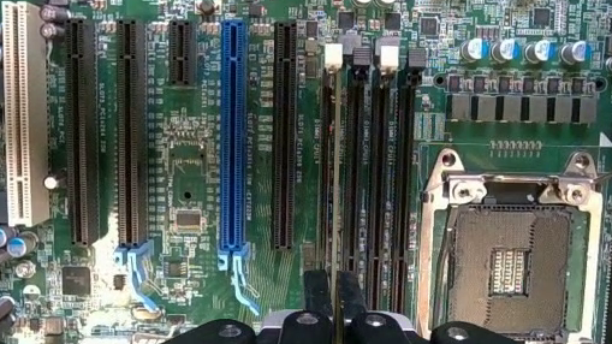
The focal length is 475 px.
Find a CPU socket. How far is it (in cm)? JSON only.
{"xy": [509, 272], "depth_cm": 19.7}
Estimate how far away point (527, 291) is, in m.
0.197
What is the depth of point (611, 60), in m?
0.191
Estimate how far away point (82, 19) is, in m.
0.179
